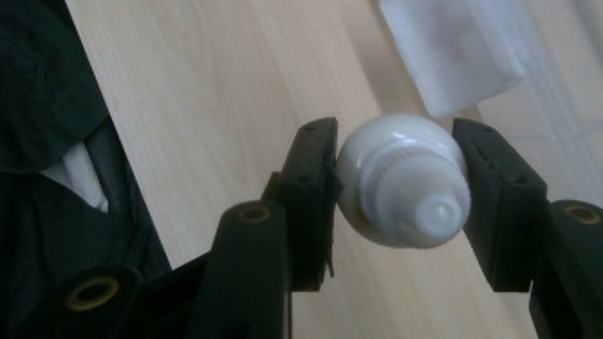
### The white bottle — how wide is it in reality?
The white bottle: about 2.6 cm.

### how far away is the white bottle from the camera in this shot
Somewhere near 7.8 cm.

